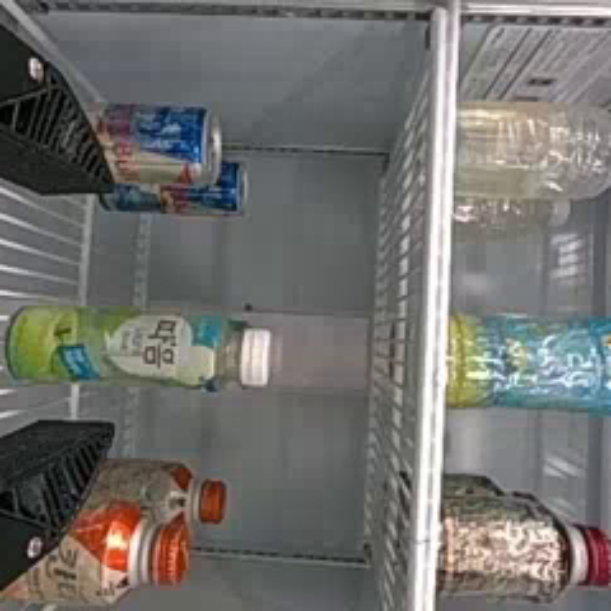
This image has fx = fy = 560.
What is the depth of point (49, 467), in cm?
14.2
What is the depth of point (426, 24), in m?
0.37
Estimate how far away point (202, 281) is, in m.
0.67
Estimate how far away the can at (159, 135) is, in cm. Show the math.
Physical size ≈ 5.0 cm
Opposite edges: (159, 108), (159, 184)
Size in the image = 184 - 108 = 76 px
Depth = focal length × physical size / size in the image = 560 × 5.0 / 76 = 36.8 cm
